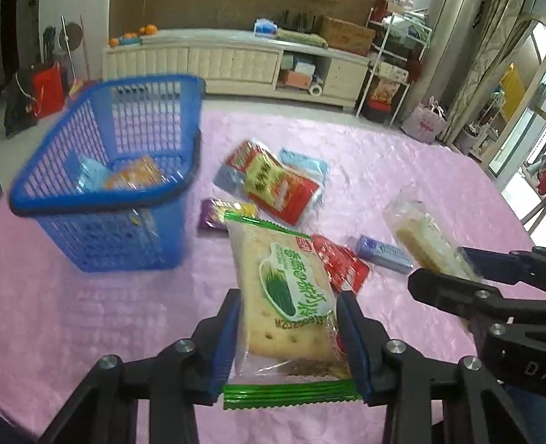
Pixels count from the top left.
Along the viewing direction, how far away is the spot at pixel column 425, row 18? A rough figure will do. 118 cm.
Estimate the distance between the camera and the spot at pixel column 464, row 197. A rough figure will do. 48 cm.
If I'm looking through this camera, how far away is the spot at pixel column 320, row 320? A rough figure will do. 12 cm.
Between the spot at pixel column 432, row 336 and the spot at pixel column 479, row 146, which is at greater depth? The spot at pixel column 479, row 146.
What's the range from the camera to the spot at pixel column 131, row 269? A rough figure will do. 25 cm.
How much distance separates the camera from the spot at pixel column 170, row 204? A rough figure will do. 19 cm.
